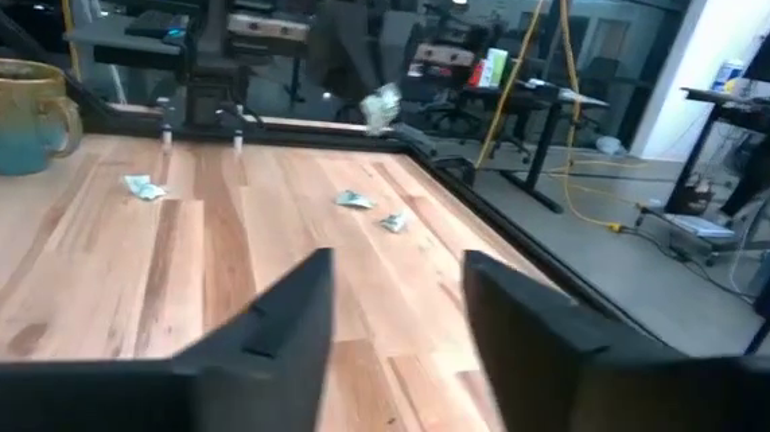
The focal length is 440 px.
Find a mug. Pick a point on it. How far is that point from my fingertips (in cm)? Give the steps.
Where the fingertips would meet: at (405, 265), depth ≈ 10.9 cm
Mug: at (12, 108), depth ≈ 44.2 cm
Ahead = object depth - fingertip depth = 44.2 - 10.9 = 33.3 cm
Right of the fingertips ≈ -36.9 cm
Down from the fingertips ≈ -10.3 cm
Total distance = √(ahead² + right² + down²) = √(33.3² + (-36.9)² + (-10.3)²) = 50.8 cm
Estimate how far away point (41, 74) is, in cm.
50.1
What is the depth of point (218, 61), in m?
0.653
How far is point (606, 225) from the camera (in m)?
3.078
